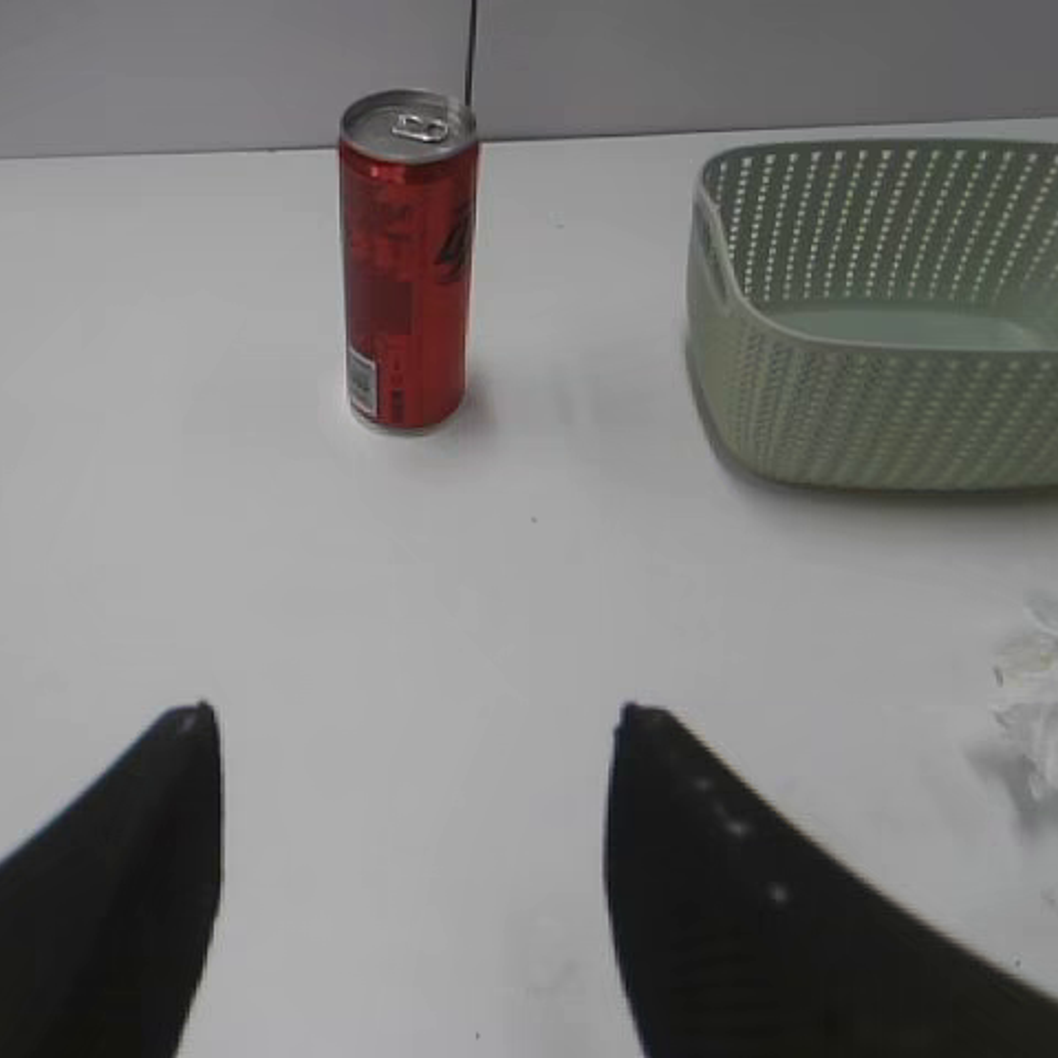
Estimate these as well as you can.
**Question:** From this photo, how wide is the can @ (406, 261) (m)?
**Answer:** 0.051 metres

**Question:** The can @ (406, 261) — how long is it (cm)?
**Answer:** 14.3 centimetres

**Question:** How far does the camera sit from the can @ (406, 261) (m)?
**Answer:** 0.428 metres

